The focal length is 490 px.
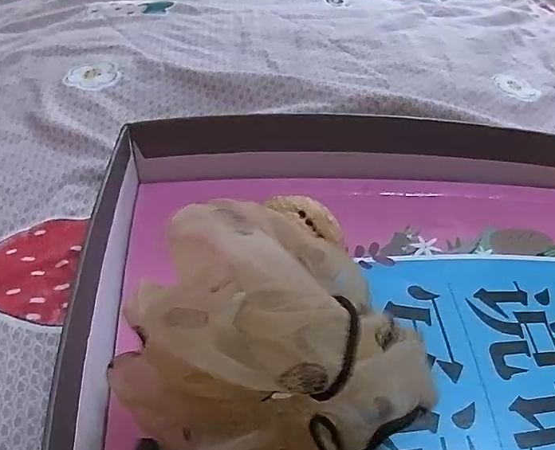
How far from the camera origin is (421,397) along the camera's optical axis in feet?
0.337

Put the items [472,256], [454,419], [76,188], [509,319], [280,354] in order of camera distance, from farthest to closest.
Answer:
[76,188], [472,256], [509,319], [454,419], [280,354]

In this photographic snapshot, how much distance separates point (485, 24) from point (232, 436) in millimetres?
446

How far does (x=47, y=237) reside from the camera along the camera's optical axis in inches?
7.19

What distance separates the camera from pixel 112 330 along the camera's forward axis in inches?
5.65

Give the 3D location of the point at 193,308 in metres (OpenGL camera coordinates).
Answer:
(-0.018, -0.018, -0.105)

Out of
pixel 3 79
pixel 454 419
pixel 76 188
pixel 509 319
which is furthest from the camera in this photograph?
pixel 3 79

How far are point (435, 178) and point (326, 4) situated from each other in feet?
0.830

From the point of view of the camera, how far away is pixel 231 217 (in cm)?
13.0

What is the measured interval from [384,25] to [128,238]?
0.285 m

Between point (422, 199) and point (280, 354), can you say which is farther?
point (422, 199)

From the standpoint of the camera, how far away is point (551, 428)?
0.129 meters

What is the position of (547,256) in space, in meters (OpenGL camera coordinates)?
(0.114, -0.009, -0.187)

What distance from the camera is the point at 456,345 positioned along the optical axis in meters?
0.152

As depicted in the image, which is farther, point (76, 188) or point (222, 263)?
point (76, 188)

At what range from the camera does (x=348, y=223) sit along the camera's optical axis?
19.2cm

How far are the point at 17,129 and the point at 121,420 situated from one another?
0.606ft

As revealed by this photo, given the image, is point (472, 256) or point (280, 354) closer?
point (280, 354)

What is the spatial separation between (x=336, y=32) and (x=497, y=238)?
211 mm

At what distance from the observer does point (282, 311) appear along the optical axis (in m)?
0.102

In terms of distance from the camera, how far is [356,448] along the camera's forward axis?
92 mm

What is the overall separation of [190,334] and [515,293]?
0.129 m

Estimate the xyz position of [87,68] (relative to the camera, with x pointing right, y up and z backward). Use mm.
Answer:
(-116, 103, -284)
